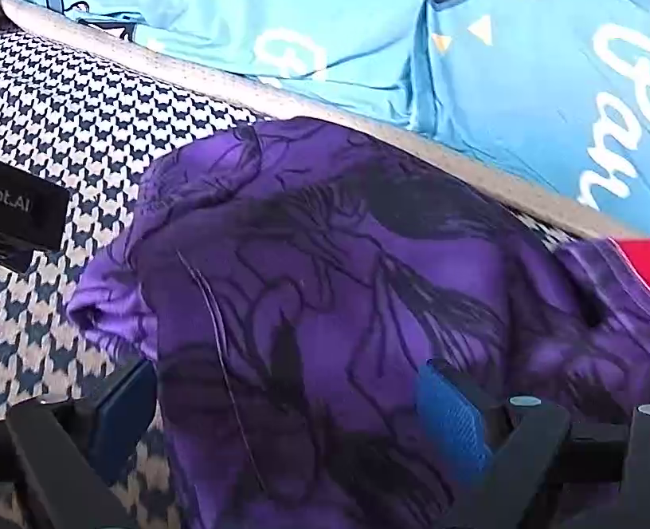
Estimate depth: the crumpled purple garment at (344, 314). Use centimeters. 19.2 cm
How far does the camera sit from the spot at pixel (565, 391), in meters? 0.177 m
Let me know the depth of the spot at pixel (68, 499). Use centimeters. 6.3 cm
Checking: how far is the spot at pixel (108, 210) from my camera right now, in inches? 14.6 in
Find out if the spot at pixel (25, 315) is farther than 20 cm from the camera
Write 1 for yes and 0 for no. 1
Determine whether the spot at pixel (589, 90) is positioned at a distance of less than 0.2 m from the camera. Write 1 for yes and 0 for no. 0
